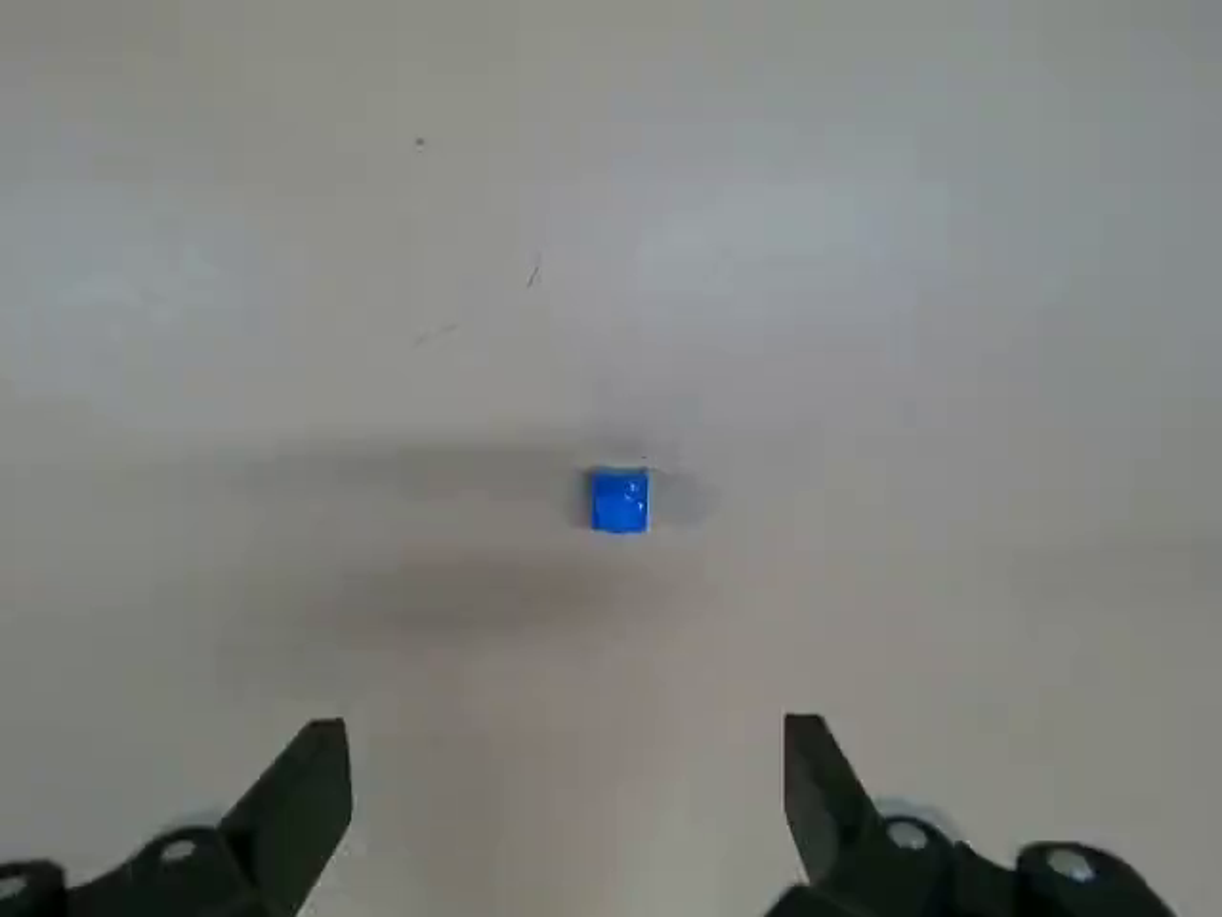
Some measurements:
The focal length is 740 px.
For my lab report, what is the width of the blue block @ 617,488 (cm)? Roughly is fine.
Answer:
3 cm
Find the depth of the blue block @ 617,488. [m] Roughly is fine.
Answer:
0.42 m
